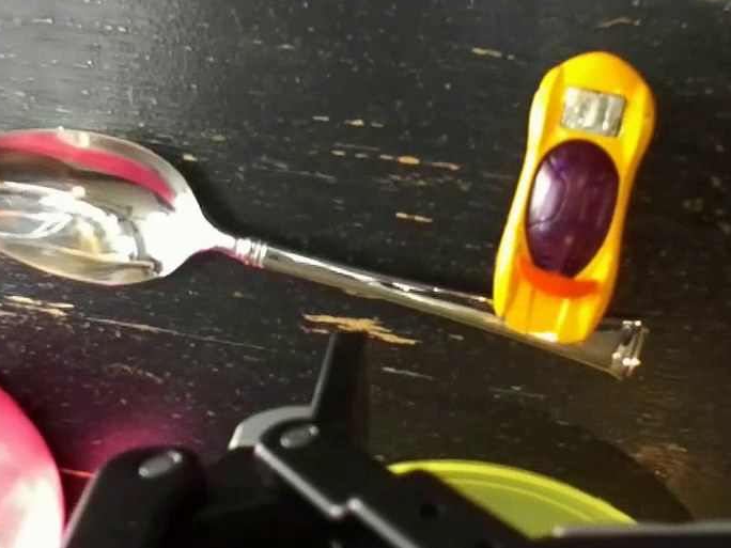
- Next, the distance between the orange-yellow toy car at (572, 204) and the spoon at (122, 217). Use centimetres.
- around 11.9 centimeters
- Distance of the orange-yellow toy car at (572, 204) from the lens, in centimetres?
- around 19.2 centimeters
- Let me know the depth of the spoon at (122, 217). Use centimetres.
- around 21.7 centimeters
- Which object has the greater depth, point (249, 483) or point (312, 193)?
- point (312, 193)
- Looking at this photo, what's the depth of point (280, 176), in centimetres?
- around 22.7 centimeters
- is point (119, 518) nearer to camera compared to point (432, 379)
Write 1 for yes and 0 for no.
- 1
